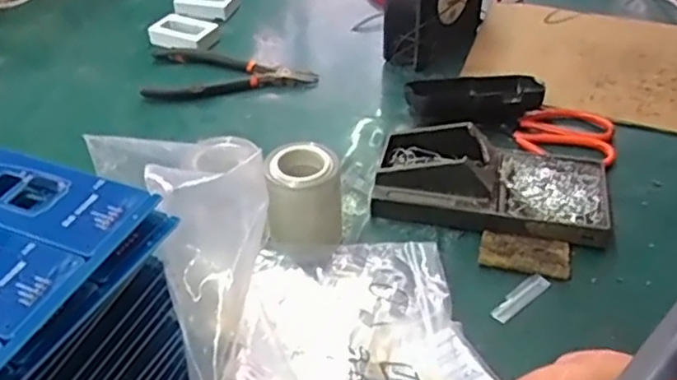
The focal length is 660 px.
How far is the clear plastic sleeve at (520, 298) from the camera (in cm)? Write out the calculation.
Opposite edges: (494, 318), (544, 277)
Physical size ≈ 4.0 cm
Apparent size = √((544 - 494)² + (318 - 277)²) = 65 px
Distance from the camera = focal length × physical size / apparent size = 660 × 4.0 / 65 = 40.6 cm
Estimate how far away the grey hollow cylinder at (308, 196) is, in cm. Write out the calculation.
Opposite edges: (303, 142), (303, 251)
Physical size ≈ 7.1 cm
Apparent size = 251 - 142 = 109 px
Distance from the camera = focal length × physical size / apparent size = 660 × 7.1 / 109 = 43.0 cm
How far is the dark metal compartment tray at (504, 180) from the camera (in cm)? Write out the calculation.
Opposite edges: (378, 169), (610, 202)
Physical size ≈ 16.5 cm
Apparent size = √((610 - 378)² + (202 - 169)²) = 234 px
Distance from the camera = focal length × physical size / apparent size = 660 × 16.5 / 234 = 46.5 cm
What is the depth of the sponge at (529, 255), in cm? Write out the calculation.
Opposite edges: (479, 247), (570, 262)
Physical size ≈ 6.1 cm
Apparent size = √((570 - 479)² + (262 - 247)²) = 92 px
Distance from the camera = focal length × physical size / apparent size = 660 × 6.1 / 92 = 43.8 cm
